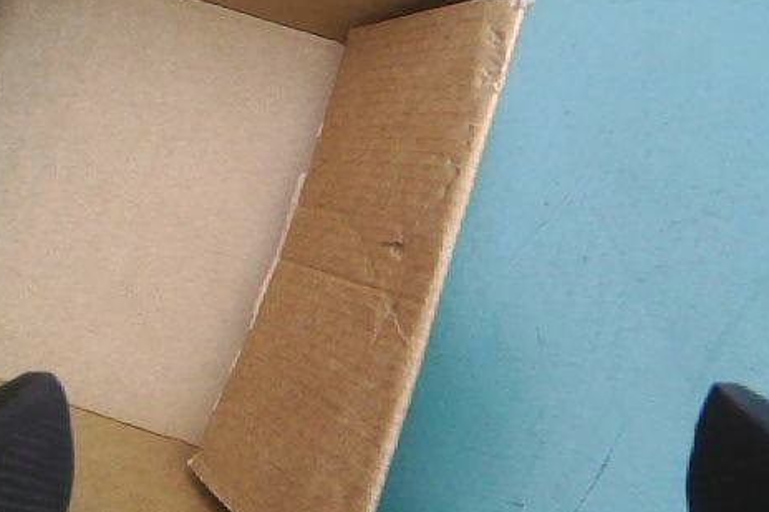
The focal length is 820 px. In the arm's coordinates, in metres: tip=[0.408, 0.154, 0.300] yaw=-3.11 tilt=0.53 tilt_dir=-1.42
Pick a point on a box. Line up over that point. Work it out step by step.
Box: pixel (179, 191)
Spot straight below the gripper: (402, 402)
Gap right in the image ≈ -0.097 m
Gap up in the image ≈ 0.078 m
Image right, in the arm's axes = (cos(yaw), sin(yaw)) = (cos(-3.11), sin(-3.11)) = (-1.000, -0.032)
Image up, in the arm's axes = (-sin(yaw), cos(yaw)) = (0.032, -1.000)
Move = gap right · image right + gap up · image up = -0.097 · (-1.000, -0.032) + 0.078 · (0.032, -1.000) = (0.099, -0.075) m
Target = tip + move = (0.408, 0.154) + (0.099, -0.075) = (0.507, 0.079) m
Distance to move = √(0.099² + (-0.075)²) = 0.124 m
Lined up to begin with (within 0.02 m)? 0.124 ≥ 0.02, so no
